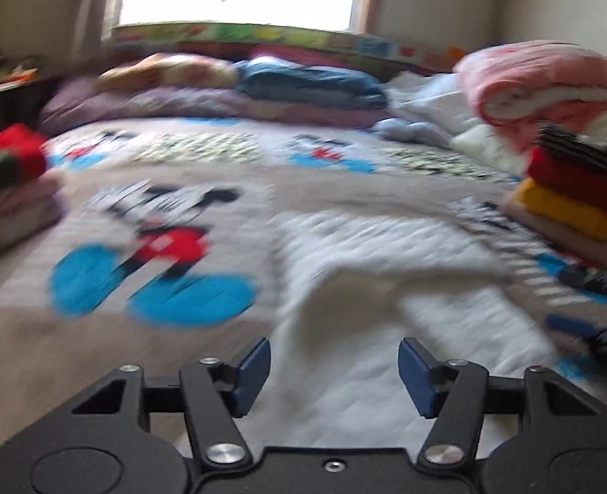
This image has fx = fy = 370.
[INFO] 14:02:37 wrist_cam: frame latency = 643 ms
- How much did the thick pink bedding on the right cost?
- I can't tell its price from the photo.
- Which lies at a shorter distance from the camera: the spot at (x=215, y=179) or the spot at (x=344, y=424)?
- The spot at (x=344, y=424).
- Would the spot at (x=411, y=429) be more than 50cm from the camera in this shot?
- No.
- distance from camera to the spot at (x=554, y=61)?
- 78.9cm.
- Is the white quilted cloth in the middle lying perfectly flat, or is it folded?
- It is partly folded over on itself.
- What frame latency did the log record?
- 643 ms
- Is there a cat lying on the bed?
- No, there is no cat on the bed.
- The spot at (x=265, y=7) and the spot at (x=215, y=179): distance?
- 143.9cm.
